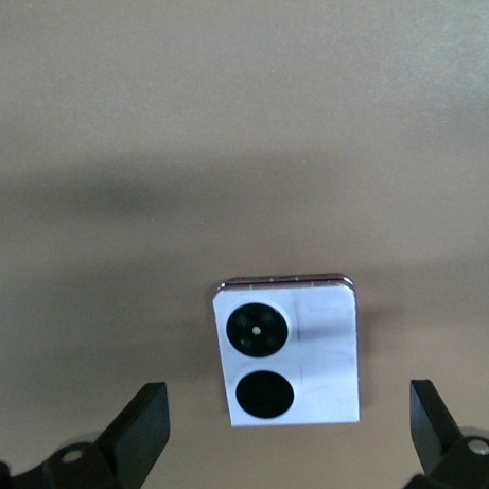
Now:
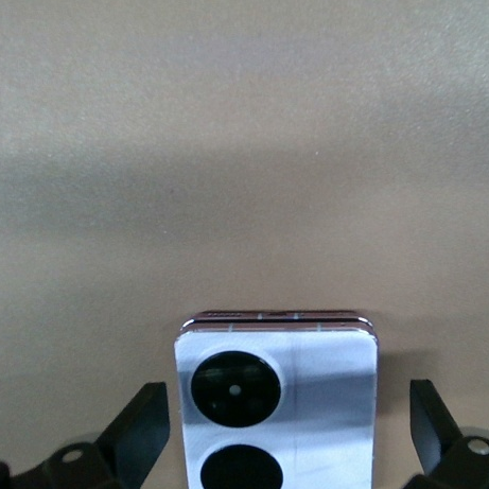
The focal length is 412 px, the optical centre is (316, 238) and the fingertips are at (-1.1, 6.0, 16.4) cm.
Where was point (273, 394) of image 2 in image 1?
[282, 332]
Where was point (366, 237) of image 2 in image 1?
[344, 219]
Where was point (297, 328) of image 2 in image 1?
[297, 286]
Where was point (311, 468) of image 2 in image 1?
[313, 387]
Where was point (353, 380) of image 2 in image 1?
[339, 322]
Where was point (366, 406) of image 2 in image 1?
[350, 341]
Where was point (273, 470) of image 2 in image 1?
[286, 389]
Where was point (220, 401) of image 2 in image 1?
[246, 338]
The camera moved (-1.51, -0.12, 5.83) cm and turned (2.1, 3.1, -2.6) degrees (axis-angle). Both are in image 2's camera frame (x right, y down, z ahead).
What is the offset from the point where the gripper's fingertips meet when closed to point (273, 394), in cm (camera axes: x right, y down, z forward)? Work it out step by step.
In image 1: (282, 332)
Lens distortion: small
Corrected for the turn = (282, 332) rotated by (-2.1, -3.1, 2.6) degrees = (254, 346)
Disparity in y = 346 - 394 = -48 px
Pixels from centre = 346 - 238 = 108 px
Depth = (focal length * move down - pixels from centre * move ahead) / disparity = (412 * (-0.12) - 108 * 5.83) / (-48) = (-49.44 - 629.64) / (-48) = -679.08 / (-48) = 14.1 cm
Right of the camera = (x - centre x) * depth / focal length = (273 - 316) * 14.1 / 412 = -1.5 cm
Down from the camera = (y - centre y) * depth / focal length = (394 - 238) * 14.1 / 412 = 5.3 cm
From the fingertips = (right, down, depth) - fingertips = (-1.5, 5.3, 14.1) - (-1.1, 6.0, 16.4) = (-0.4, -0.7, -2.3) cm
Between the fingers? yes
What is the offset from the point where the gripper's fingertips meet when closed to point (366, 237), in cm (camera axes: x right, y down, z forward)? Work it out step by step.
In image 1: (344, 219)
Lens distortion: small
Corrected for the turn = (344, 219) rotated by (-2.1, -3.1, 2.6) degrees = (322, 235)
Disparity in x = 322 - 366 = -44 px
Pixels from centre = 322 - 316 = 6 px
Depth = (focal length * move right - pixels from centre * move ahead) / disparity = (412 * (-1.51) - 6 * 5.83) / (-44) = (-622.12 - 34.98) / (-44) = -657.1 / (-44) = 14.9 cm
Right of the camera = (x - centre x) * depth / focal length = (366 - 316) * 14.9 / 412 = 1.8 cm
Down from the camera = (y - centre y) * depth / focal length = (237 - 238) * 14.9 / 412 = 0.0 cm
From the fingertips = (right, down, depth) - fingertips = (1.8, 0.0, 14.9) - (-1.1, 6.0, 16.4) = (2.9, -6.0, -1.5) cm
Between the fingers? no
